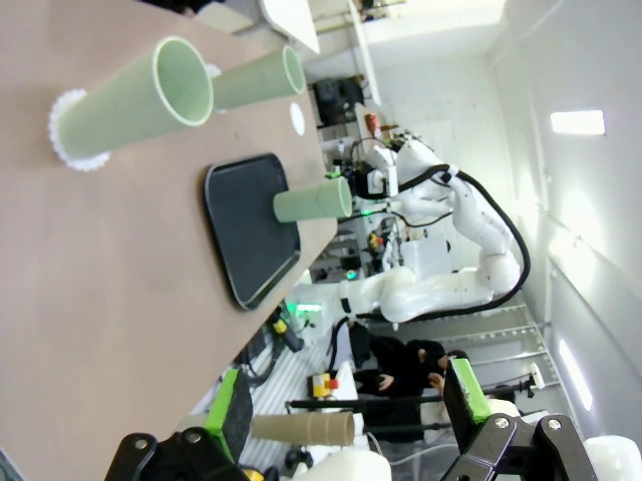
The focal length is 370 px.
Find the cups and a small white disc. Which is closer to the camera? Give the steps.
Cups: pixel (131, 105), depth ≈ 26.4 cm
Small white disc: pixel (296, 116), depth ≈ 102.9 cm
Depths: 26.4 < 102.9
Answer: cups
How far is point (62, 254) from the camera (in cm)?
30.6
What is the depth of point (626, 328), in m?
2.176
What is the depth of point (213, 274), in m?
0.561
